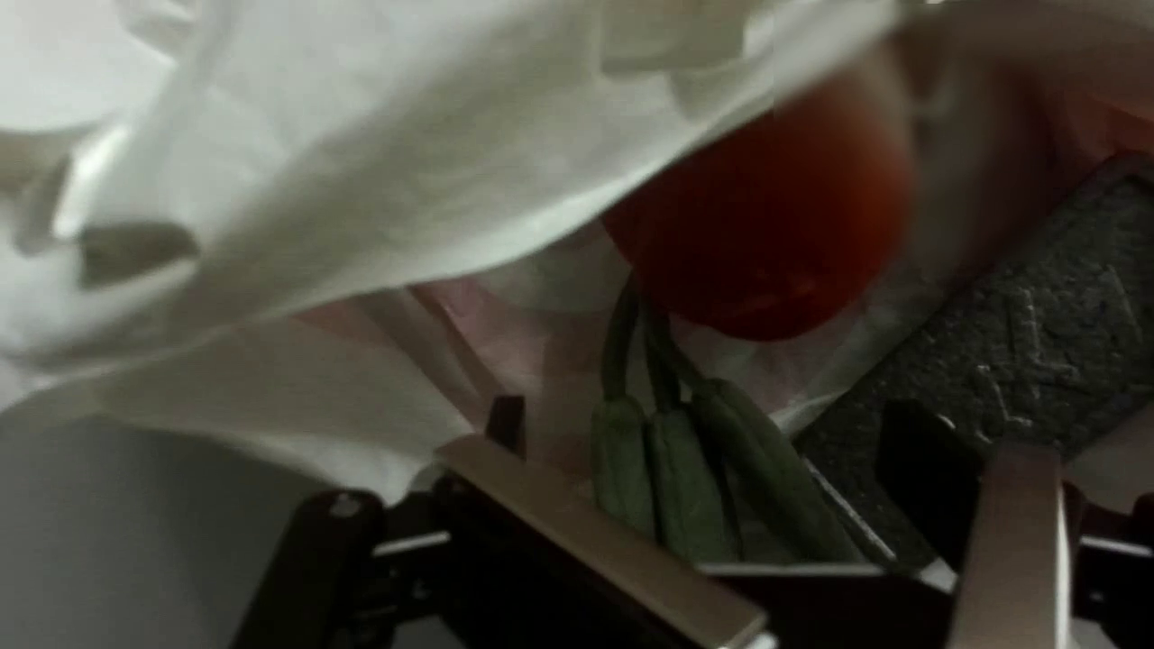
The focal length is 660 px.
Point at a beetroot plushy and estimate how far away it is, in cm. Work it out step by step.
Pixel: (785, 226)
Edge pixels: (653, 298), (911, 152)
Size in the image = √((911 − 653)² + (298 − 152)²) = 296 px
Physical size ≈ 6.5 cm
Depth = focal length × physical size ÷ size in the image = 660 × 6.5 ÷ 296 = 14.5 cm
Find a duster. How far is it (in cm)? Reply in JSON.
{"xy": [1038, 334], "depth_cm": 17.9}
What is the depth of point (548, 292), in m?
0.220
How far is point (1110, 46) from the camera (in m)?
0.167
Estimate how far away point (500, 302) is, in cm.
22.2
